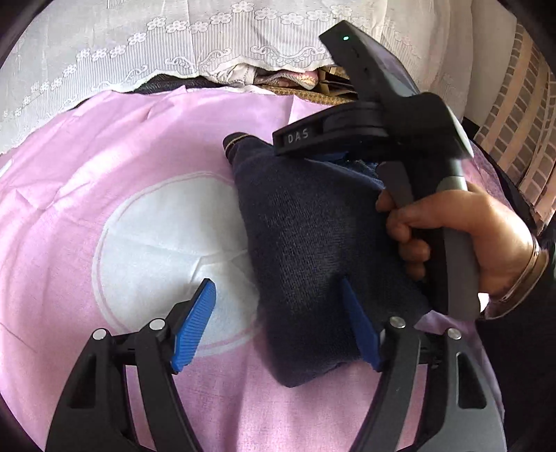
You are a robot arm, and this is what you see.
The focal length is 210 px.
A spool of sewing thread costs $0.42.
1. How much further from the camera does the point at (423, 73) appear to be than the pink sheet near (122, 146)? A rough figure will do.
approx. 178 mm
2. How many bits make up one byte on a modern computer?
eight bits
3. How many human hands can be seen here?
one
4. Taking 90 mm as the threshold, is the white circle near (163, 243) beyond it from the camera?
yes
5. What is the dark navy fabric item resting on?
a pink cloth
6. Compute the depth difference, the point at (264, 131) minus the navy knit garment near (313, 243). A rough figure will do.
approx. 160 mm
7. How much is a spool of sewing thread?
$0.42
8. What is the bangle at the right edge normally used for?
It is worn around the wrist as jewelry.
